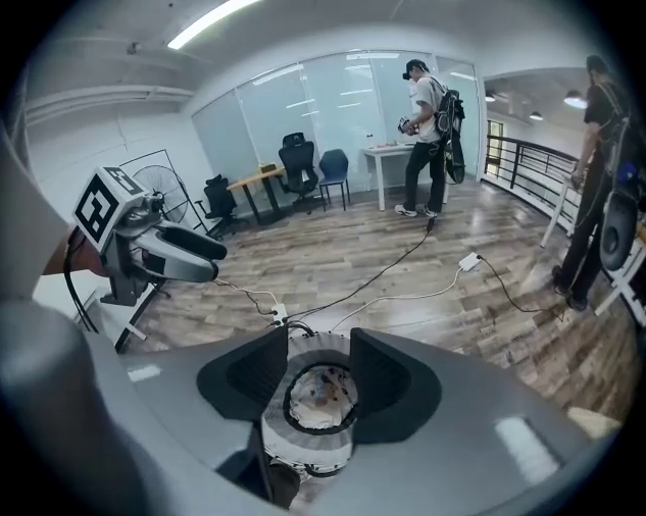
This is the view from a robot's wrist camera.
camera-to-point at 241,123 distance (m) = 1.91
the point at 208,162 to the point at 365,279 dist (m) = 3.52
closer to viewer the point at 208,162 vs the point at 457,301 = point at 457,301
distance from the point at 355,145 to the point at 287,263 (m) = 2.15
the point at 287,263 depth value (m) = 1.44
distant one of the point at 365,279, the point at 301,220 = point at 301,220
